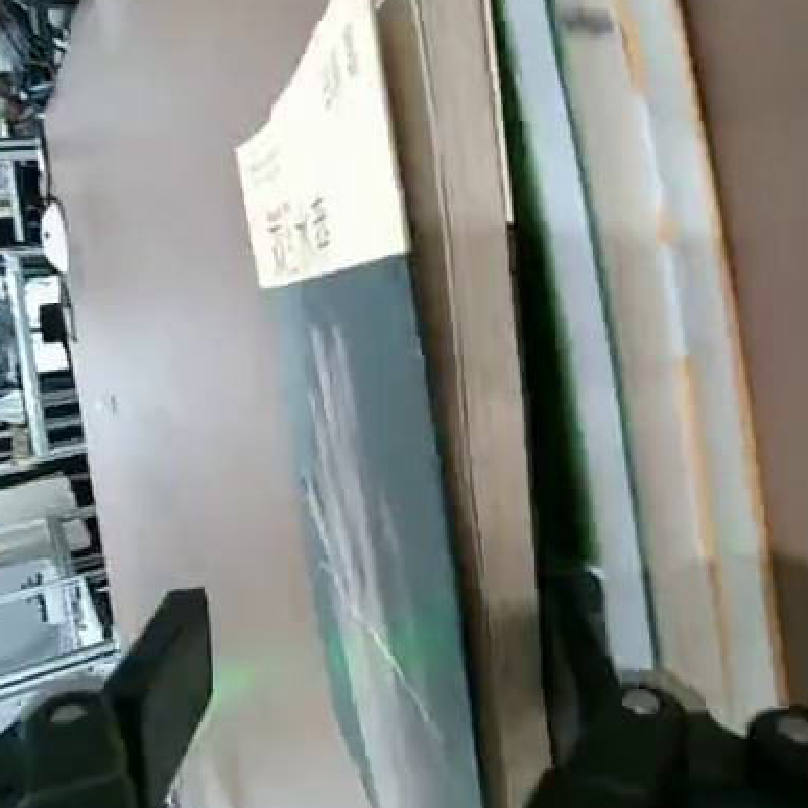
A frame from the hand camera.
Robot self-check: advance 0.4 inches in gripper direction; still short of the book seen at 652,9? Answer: Yes.
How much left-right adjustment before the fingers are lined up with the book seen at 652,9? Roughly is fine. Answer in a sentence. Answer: Relative to the jaws, the side-to-side position of the book seen at 652,9 is 2 inches to the right.
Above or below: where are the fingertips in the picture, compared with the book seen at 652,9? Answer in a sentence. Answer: In the picture, the fingertips are below the book seen at 652,9.
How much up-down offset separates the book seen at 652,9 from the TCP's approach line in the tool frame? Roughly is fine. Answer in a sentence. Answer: The up/down move of the end effector in its own frame that lines it up with the book seen at 652,9 is 5 inches up.
